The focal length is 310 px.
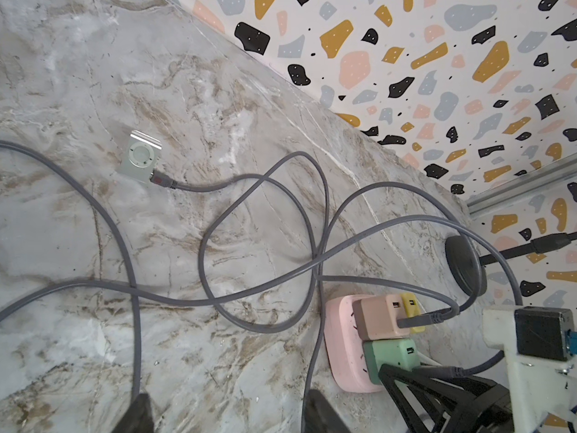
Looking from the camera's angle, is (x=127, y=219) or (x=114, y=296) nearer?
(x=114, y=296)

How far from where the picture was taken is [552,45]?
1.827 feet

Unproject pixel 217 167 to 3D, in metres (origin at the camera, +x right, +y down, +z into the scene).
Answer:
(-0.084, -0.053, 0.352)

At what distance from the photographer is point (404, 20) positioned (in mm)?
504

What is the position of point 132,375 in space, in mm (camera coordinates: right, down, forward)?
(-119, 114, 213)

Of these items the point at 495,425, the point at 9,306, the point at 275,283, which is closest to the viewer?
the point at 9,306

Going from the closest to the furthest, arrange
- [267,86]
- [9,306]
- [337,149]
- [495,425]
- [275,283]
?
1. [9,306]
2. [495,425]
3. [275,283]
4. [267,86]
5. [337,149]

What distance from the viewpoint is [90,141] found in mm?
258

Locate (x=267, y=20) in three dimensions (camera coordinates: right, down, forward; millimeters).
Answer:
(-36, -274, 480)

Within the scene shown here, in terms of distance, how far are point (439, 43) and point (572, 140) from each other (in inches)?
14.56

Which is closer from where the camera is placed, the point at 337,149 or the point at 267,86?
the point at 267,86

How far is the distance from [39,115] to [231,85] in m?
0.248

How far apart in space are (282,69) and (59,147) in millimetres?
399

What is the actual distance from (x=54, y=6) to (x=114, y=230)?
236 millimetres

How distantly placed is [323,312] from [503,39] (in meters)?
0.472

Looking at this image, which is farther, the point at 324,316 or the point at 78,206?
the point at 324,316

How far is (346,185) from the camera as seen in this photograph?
1.705 ft

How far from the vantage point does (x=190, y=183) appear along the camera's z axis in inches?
12.50

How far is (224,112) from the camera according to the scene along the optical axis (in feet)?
1.296

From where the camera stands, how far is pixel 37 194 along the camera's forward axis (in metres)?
0.213

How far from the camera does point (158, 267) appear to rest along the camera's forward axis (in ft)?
0.847

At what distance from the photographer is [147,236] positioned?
0.860 ft

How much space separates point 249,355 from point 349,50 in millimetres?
461
